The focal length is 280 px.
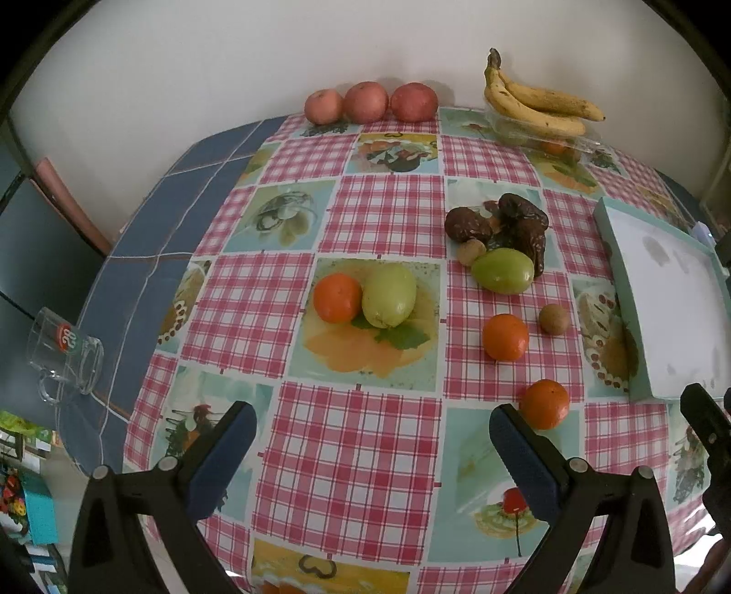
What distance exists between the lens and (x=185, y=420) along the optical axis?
0.650 ft

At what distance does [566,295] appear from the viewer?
212mm

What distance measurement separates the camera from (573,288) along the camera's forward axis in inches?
8.41

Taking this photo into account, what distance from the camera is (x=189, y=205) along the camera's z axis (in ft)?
1.142

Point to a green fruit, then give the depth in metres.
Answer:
[389,296], 0.196 metres

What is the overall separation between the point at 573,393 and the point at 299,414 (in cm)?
21.6

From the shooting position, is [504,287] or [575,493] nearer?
[575,493]

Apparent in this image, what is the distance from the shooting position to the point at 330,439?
0.185 m

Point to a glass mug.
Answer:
(64, 357)

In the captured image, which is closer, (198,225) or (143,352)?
(143,352)

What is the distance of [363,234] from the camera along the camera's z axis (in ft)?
0.875

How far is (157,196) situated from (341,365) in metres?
0.519

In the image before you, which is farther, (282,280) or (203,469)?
(282,280)

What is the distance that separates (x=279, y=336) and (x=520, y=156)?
15.09 inches

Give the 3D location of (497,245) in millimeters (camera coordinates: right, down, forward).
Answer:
(122, -73, 244)

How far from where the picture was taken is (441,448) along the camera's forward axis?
0.174 meters

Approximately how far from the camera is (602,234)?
22.2cm

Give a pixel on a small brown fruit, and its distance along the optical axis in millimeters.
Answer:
(554, 319), 183 millimeters

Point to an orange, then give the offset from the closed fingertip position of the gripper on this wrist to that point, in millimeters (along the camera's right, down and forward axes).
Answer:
[337, 297], offset (-24, -52, 74)

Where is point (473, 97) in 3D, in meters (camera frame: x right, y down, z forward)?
(0.189, -0.411, 0.367)
